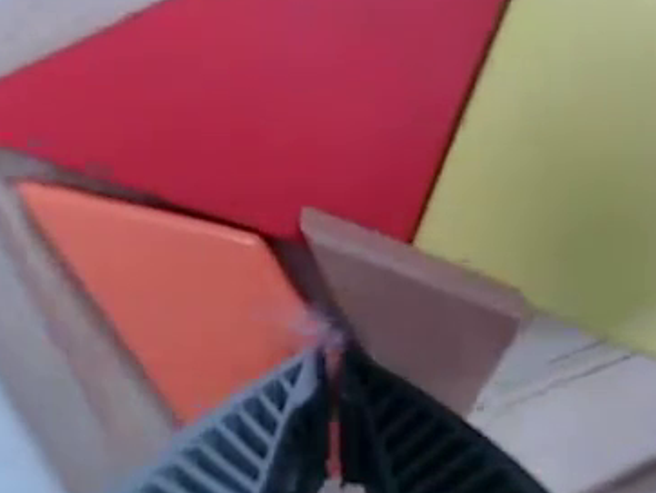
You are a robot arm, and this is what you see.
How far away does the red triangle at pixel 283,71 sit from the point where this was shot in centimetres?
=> 11.5
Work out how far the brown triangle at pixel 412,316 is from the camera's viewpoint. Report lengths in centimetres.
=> 12.1
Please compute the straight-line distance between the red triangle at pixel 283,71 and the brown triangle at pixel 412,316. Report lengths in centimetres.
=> 4.0
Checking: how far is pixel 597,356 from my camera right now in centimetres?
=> 13.1
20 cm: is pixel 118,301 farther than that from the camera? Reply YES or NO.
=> NO
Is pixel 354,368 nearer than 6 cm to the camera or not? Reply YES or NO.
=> NO
